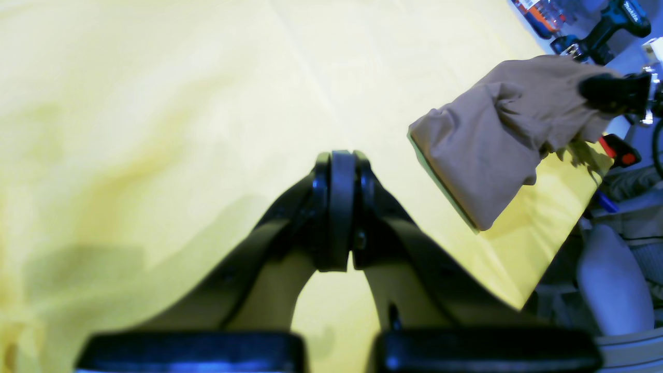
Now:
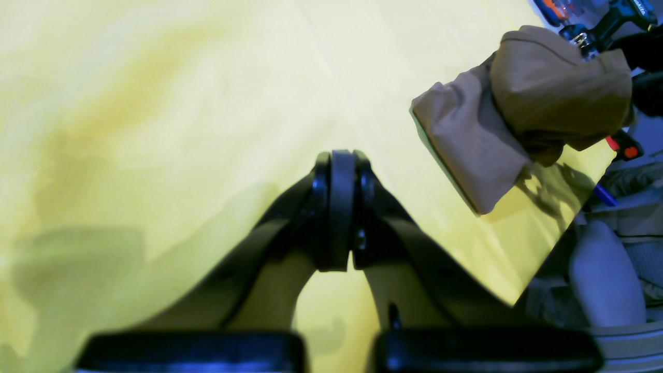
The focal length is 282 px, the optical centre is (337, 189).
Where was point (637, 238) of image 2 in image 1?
[643, 240]
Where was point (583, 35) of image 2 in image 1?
[575, 46]
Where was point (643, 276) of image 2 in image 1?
[650, 278]
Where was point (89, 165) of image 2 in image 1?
[121, 210]
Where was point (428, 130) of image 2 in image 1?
[426, 153]
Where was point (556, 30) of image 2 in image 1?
[547, 43]
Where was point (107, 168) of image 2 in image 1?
[137, 211]
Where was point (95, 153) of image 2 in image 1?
[125, 198]
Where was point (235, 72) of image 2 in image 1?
[245, 114]
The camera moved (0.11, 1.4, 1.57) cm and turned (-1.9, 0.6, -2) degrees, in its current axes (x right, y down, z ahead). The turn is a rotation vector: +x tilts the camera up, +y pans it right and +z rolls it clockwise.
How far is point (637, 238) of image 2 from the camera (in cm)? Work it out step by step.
Match in image 1: (643, 240)
Lens distortion: too large to triangulate
Estimated depth ≈ 102.9 cm
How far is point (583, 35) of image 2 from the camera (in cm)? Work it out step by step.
Match in image 1: (575, 46)
Lens distortion: small
Corrected for the turn = (575, 46) rotated by (1.9, -0.6, 2) degrees = (579, 44)
Shift in y = 44 − 35 = 9 px, too small to triangulate
Estimated depth ≈ 66.4 cm
